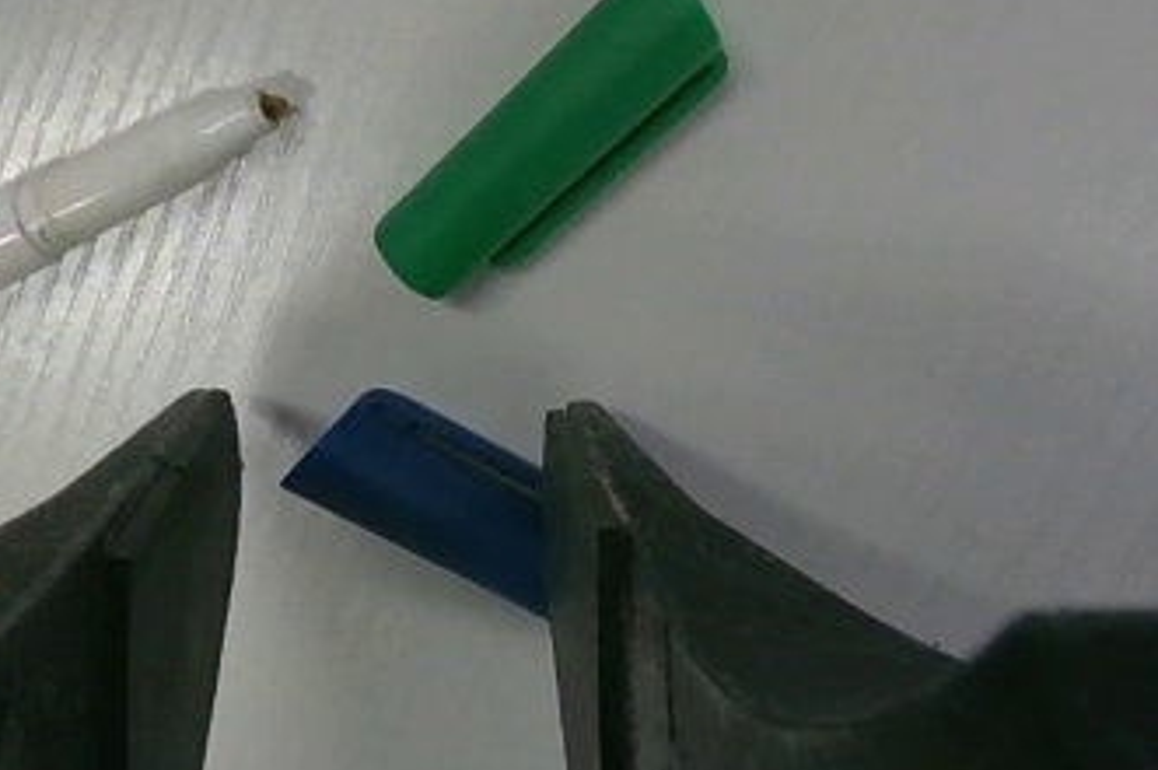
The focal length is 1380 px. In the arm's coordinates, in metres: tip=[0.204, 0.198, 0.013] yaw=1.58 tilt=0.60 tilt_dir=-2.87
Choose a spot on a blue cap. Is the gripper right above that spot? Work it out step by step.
Blue cap: pixel (421, 491)
Spot straight below the gripper: (419, 400)
Offset right in the picture ≈ 0.001 m
Offset up in the picture ≈ -0.009 m
Picture right, in the arm's axes = (cos(yaw), sin(yaw)) = (cos(1.58), sin(1.58)) = (-0.009, 1.000)
Picture up, in the arm's axes = (-sin(yaw), cos(yaw)) = (-1.000, -0.009)
Move = offset right * picture right + offset up * picture up = 0.001 * (-0.009, 1.000) + (-0.009) * (-1.000, -0.009) = (0.009, 0.001) m
Goal = tip + move = (0.204, 0.198) + (0.009, 0.001) = (0.213, 0.199) m
Length of the move = sqrt(0.009^2 + 0.001^2) = 0.009 m
Lined up (within 0.02 m)? 0.009 < 0.02, so yes
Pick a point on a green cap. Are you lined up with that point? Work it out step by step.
Green cap: pixel (554, 169)
Spot straight below the gripper: (419, 400)
Offset right in the picture ≈ 0.014 m
Offset up in the picture ≈ 0.028 m
Picture right, in the arm's axes = (cos(yaw), sin(yaw)) = (cos(1.58), sin(1.58)) = (-0.009, 1.000)
Picture up, in the arm's axes = (-sin(yaw), cos(yaw)) = (-1.000, -0.009)
Move = offset right * picture right + offset up * picture up = 0.014 * (-0.009, 1.000) + 0.028 * (-1.000, -0.009) = (-0.028, 0.014) m
Goal = tip + move = (0.204, 0.198) + (-0.028, 0.014) = (0.176, 0.212) m
Length of the move = sqrt((-0.028)^2 + 0.014^2) = 0.031 m
Lined up (within 0.02 m)? 0.031 >= 0.02, so no
